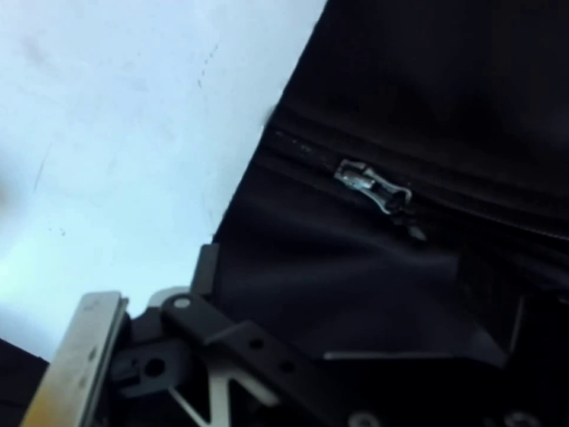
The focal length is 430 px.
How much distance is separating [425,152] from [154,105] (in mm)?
98

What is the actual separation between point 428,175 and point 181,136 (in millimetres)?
91

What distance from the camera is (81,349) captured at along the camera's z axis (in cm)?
9.2

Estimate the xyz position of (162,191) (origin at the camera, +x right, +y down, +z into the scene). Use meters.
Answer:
(-0.047, -0.009, 0.164)

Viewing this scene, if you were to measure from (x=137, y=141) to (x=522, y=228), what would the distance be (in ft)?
0.477

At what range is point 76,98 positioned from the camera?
15.4 cm

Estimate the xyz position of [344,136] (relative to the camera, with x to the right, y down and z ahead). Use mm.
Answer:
(21, -28, 157)

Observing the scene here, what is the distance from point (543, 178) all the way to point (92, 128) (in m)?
0.163

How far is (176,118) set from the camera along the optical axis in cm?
15.4

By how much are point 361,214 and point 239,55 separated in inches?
2.89

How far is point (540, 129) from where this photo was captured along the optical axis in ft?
0.502

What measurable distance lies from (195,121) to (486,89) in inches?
3.93

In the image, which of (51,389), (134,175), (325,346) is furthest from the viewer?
(325,346)

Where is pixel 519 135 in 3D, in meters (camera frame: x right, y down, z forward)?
(0.081, -0.027, 0.154)

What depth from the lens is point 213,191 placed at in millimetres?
163

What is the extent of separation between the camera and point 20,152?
0.537ft

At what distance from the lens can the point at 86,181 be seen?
0.166m

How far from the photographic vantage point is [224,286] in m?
0.183

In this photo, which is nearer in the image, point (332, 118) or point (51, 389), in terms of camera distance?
point (51, 389)

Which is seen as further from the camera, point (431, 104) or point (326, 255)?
point (326, 255)

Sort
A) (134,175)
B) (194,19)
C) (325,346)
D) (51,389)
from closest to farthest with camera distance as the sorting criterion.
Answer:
(51,389) < (194,19) < (134,175) < (325,346)

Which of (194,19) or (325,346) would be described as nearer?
(194,19)

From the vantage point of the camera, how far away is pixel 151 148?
0.159 meters
